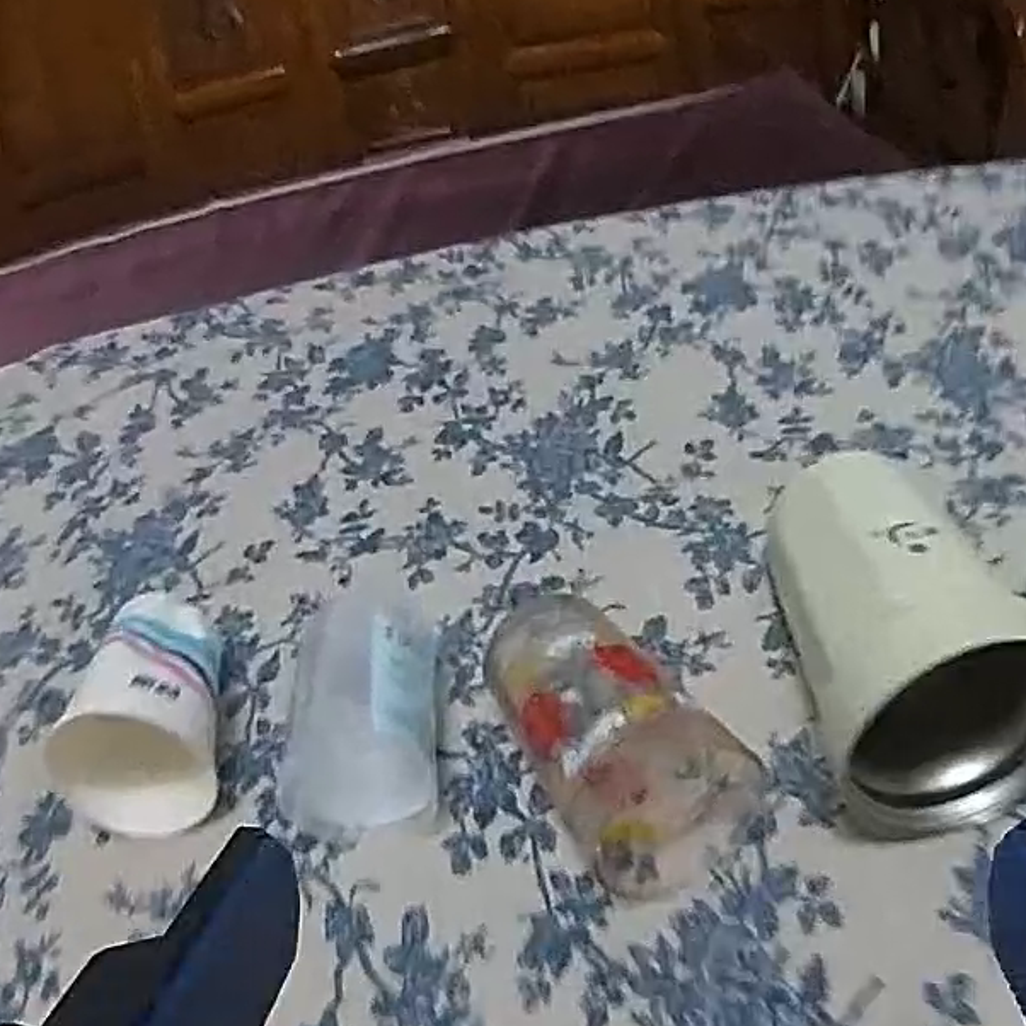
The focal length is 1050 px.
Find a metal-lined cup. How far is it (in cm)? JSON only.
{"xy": [924, 721], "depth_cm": 37.0}
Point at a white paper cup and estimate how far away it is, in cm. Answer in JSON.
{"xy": [130, 752], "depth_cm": 36.1}
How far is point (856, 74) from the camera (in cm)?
119.2
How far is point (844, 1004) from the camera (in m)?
0.313
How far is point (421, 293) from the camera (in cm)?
69.9
